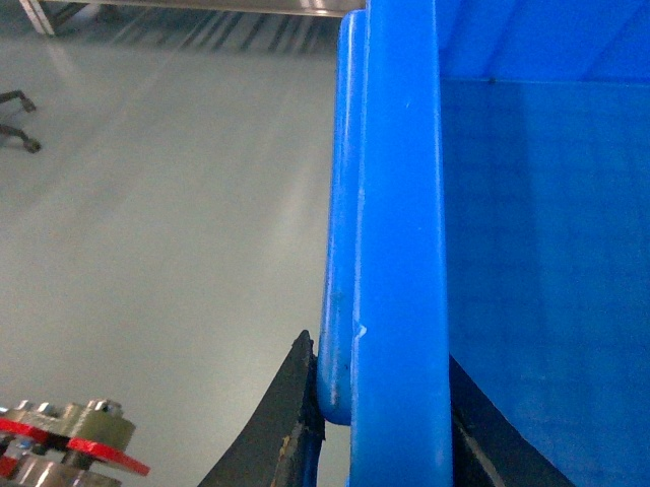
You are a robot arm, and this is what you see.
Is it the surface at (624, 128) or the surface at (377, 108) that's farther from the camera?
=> surface at (624, 128)
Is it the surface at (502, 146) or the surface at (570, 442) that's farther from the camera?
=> surface at (502, 146)
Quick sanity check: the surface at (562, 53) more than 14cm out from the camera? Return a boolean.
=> true
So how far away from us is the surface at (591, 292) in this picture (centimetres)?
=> 23.0
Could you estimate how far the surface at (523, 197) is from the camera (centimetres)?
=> 24.9
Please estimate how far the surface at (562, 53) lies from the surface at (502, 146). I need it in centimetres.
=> 6.5
